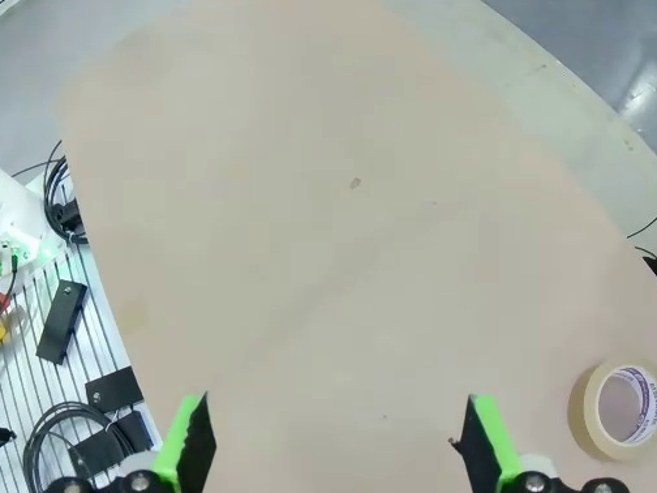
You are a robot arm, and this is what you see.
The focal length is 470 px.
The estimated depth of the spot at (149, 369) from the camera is 51.8 centimeters.
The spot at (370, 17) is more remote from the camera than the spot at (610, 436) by 33.7 centimeters.
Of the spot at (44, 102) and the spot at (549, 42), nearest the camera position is the spot at (549, 42).
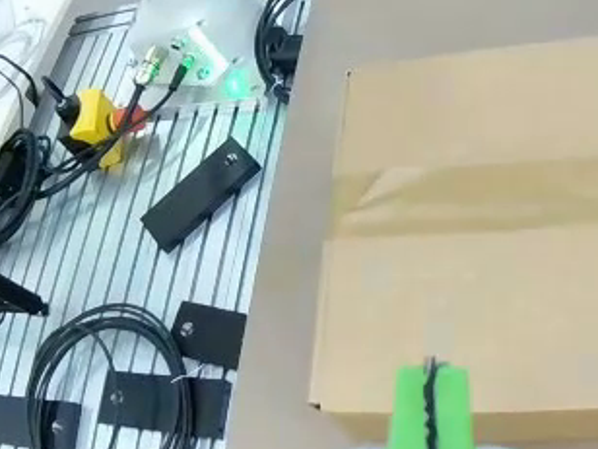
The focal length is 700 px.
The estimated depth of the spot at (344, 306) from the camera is 40.6 centimeters.
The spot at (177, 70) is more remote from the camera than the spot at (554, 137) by 45.1 centimeters.
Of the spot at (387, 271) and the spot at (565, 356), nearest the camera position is the spot at (565, 356).
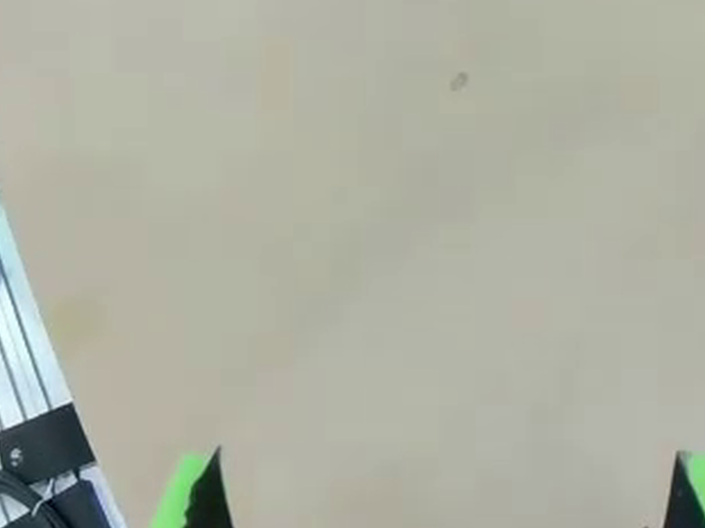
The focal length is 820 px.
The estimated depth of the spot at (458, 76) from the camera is 56.6 centimeters.
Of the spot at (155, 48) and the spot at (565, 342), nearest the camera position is the spot at (565, 342).
